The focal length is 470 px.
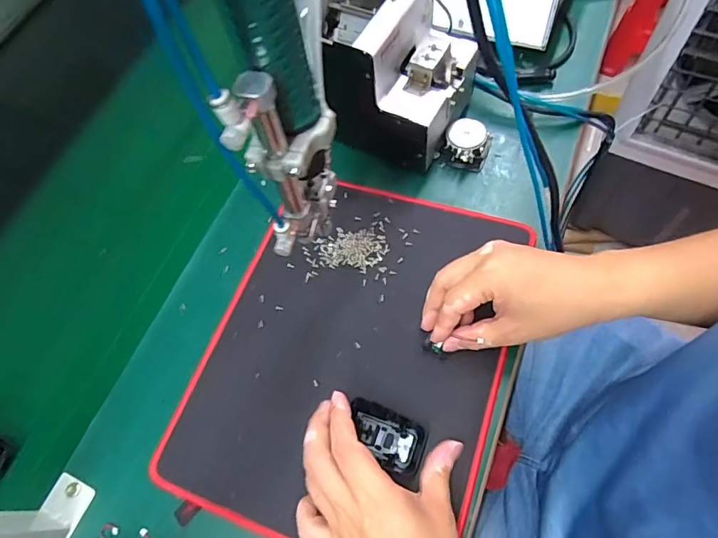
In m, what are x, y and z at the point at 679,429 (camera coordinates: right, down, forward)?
(0.215, 0.108, 0.318)

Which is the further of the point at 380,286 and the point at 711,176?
the point at 711,176

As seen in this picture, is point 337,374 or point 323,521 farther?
point 337,374

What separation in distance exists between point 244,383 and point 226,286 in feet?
0.357

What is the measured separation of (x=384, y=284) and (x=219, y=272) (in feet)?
0.567

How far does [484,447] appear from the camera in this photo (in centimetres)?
40.1

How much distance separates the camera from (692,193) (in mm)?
957

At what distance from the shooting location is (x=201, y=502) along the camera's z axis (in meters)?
0.401

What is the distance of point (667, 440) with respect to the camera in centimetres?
32.6

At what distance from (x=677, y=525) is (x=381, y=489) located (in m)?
0.187

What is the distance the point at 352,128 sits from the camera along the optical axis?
1.685ft

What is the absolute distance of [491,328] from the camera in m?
0.388

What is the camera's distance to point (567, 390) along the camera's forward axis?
1.764 feet

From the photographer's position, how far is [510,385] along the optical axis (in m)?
0.422

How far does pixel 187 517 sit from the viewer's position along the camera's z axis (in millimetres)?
401

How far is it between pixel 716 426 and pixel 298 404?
1.008ft

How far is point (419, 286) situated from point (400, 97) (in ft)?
0.627

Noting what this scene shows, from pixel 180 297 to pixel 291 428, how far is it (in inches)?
6.90

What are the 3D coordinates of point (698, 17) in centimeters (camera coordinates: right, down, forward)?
(48.8, -36.2, 68.1)

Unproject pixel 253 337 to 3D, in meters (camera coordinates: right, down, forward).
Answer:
(-0.102, 0.067, 0.461)

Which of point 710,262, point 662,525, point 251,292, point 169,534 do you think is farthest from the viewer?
point 251,292

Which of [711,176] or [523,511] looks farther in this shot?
[711,176]

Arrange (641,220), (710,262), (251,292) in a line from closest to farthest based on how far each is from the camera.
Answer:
1. (710,262)
2. (251,292)
3. (641,220)
